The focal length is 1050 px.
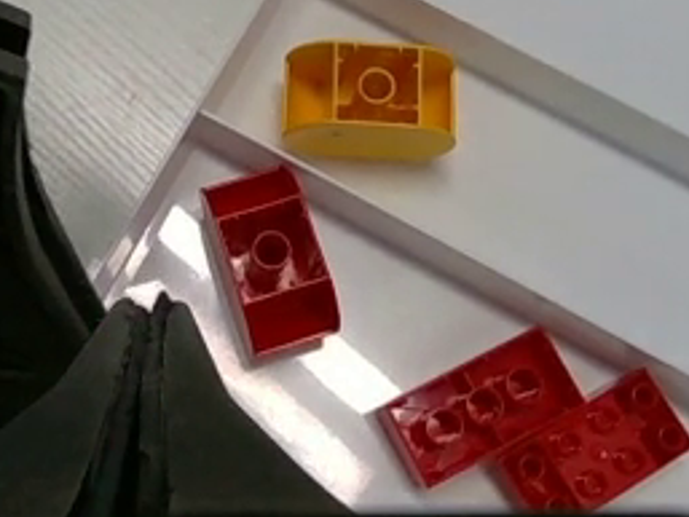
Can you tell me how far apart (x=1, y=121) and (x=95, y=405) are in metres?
0.148

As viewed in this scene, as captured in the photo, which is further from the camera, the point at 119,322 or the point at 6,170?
the point at 6,170

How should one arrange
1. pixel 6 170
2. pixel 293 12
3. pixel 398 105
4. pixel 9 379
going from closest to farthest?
pixel 6 170, pixel 9 379, pixel 398 105, pixel 293 12

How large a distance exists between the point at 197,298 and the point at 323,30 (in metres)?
0.119

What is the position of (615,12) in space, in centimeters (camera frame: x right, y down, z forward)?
(10.8, -10.1, 44.0)

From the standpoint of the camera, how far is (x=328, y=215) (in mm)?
405

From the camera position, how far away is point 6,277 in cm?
25.2

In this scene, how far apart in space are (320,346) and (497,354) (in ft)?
0.208

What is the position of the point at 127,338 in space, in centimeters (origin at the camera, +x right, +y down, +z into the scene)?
(-2.6, 1.0, 12.6)

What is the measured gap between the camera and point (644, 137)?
422 mm

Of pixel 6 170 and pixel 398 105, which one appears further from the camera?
pixel 398 105

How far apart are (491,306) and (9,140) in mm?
221

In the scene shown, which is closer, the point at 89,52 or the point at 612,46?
the point at 89,52

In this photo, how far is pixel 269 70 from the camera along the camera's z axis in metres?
0.415

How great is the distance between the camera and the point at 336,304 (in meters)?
0.360

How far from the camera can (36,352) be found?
26.4cm

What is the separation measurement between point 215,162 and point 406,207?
0.075 metres

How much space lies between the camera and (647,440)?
386 millimetres

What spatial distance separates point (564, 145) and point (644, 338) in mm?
79

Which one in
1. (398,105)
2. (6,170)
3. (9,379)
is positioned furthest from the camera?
(398,105)

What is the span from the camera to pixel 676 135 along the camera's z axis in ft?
1.356

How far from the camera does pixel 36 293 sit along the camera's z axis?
25.5 centimetres

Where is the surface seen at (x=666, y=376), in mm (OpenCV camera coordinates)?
(113, 42, 395)
